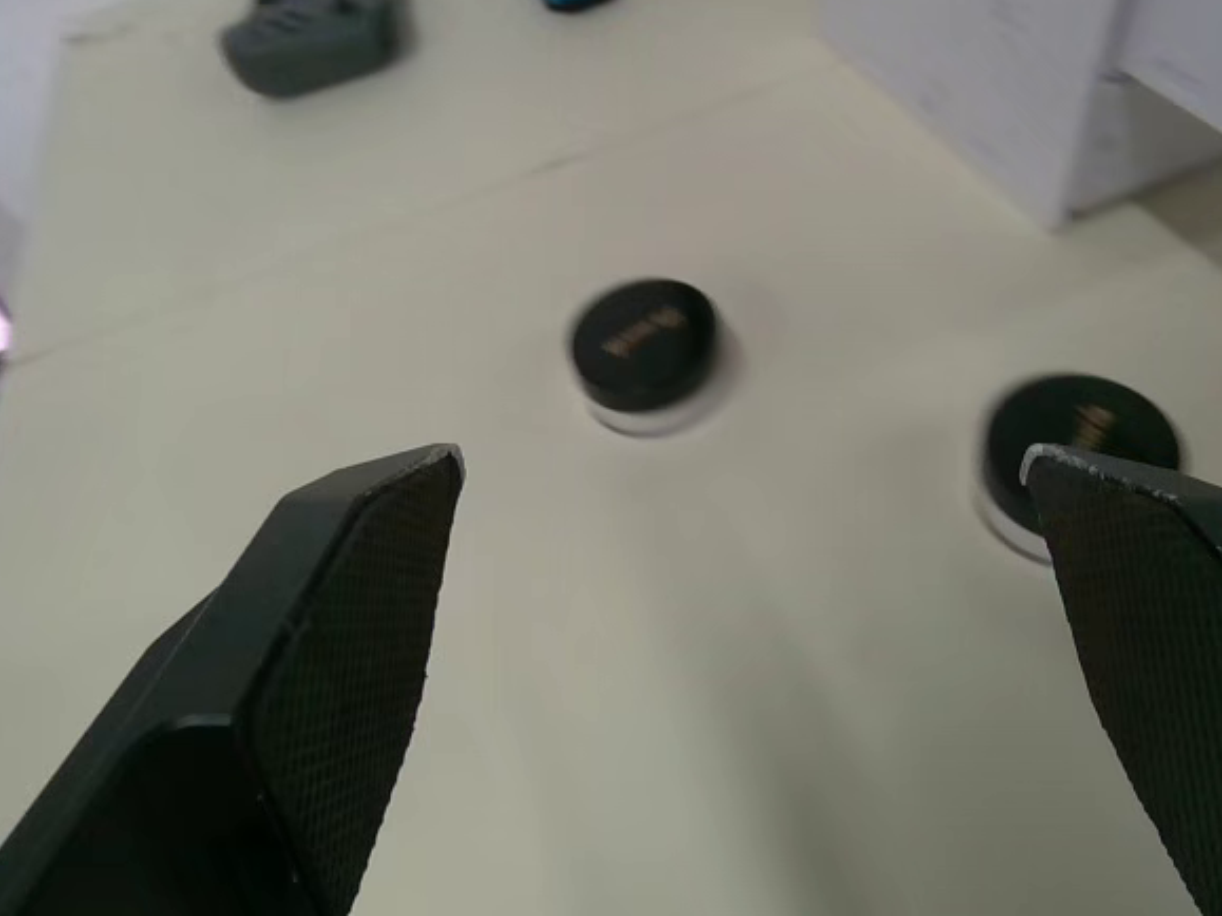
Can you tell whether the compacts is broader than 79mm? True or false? False
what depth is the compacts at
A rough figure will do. About 281mm
